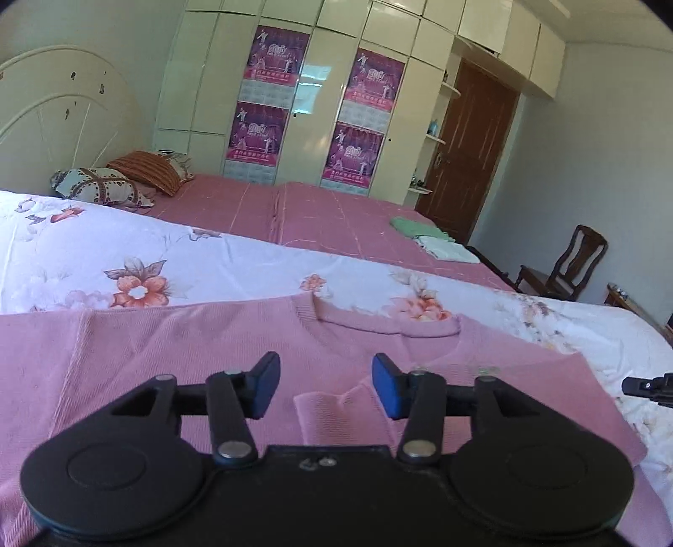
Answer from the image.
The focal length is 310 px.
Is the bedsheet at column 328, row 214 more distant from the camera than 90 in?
No

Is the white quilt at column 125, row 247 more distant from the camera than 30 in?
No

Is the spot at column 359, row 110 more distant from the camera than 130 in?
No

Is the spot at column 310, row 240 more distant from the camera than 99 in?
No

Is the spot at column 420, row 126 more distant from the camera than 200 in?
No

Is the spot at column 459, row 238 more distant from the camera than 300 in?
No

